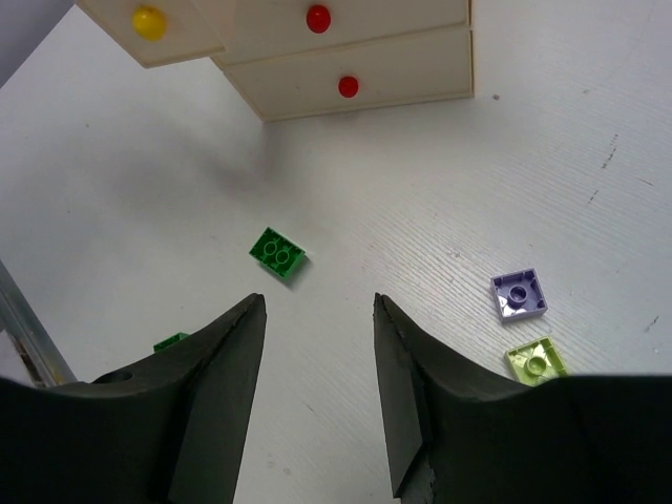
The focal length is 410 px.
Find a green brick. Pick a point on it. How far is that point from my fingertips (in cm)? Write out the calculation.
Where the fingertips would meet: at (318, 304), depth ≈ 14.9 cm
Green brick: at (274, 251), depth ≈ 37.9 cm
Forward = object depth − fingertip depth = 37.9 − 14.9 = 23.0 cm
Right of the fingertips ≈ -5.0 cm
Down from the fingertips ≈ -2.3 cm
Distance = √(forward² + right² + down²) = √(23.0² + (-5.0)² + (-2.3)²) = 23.6 cm
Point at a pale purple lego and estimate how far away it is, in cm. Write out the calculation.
Location: (517, 291)
Edge pixels: (496, 301), (541, 291)
Apparent size = √((541 − 496)² + (301 − 291)²) = 46 px
Real size ≈ 3.2 cm
Distance from the camera = focal length × real size / apparent size = 410 × 3.2 / 46 = 28.5 cm
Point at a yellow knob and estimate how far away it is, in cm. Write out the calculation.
Location: (150, 23)
Edge pixels: (132, 23), (166, 23)
Apparent size = 166 − 132 = 34 px
Real size ≈ 1.9 cm
Distance from the camera = focal length × real size / apparent size = 410 × 1.9 / 34 = 22.9 cm
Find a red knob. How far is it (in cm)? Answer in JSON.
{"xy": [318, 18], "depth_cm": 31.4}
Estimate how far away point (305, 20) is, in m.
0.326
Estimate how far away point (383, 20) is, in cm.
31.9
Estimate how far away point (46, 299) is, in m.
0.489
